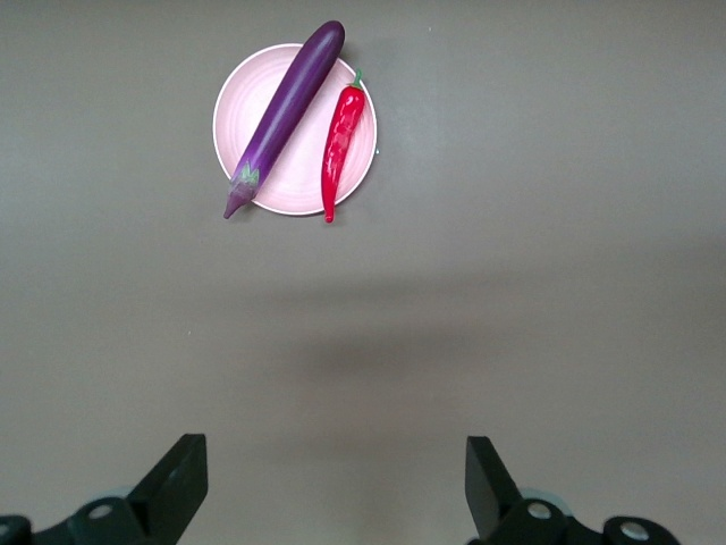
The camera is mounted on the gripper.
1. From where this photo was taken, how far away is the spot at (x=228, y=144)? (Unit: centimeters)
roughly 53.9 cm
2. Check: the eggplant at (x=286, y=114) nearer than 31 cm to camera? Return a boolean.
false
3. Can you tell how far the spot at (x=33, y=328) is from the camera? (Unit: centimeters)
roughly 60.6 cm
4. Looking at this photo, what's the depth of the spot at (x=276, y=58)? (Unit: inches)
roughly 20.5 in
